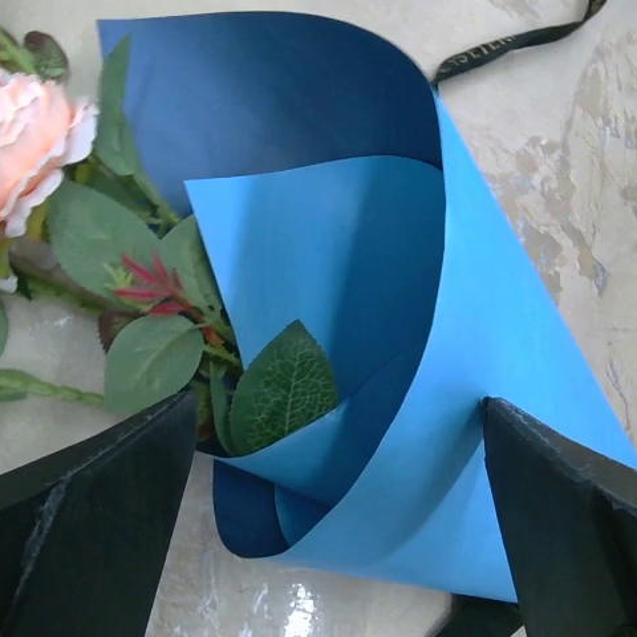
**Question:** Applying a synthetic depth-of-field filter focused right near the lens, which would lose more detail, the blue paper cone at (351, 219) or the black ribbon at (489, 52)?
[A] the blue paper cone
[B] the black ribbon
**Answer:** B

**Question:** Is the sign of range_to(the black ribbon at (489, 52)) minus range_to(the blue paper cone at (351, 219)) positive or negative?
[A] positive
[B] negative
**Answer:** A

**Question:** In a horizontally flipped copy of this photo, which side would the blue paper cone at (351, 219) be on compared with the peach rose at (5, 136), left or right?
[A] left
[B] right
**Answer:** A

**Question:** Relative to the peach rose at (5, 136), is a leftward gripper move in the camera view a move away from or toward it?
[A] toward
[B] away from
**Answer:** A

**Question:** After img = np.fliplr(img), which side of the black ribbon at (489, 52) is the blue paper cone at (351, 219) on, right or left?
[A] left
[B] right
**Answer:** B

